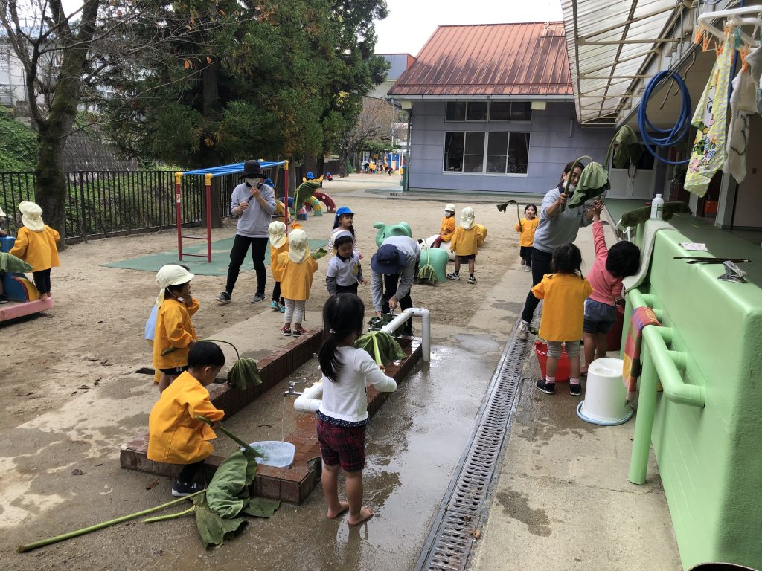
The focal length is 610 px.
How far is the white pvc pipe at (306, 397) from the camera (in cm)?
338.9
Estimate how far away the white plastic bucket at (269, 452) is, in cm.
378.7
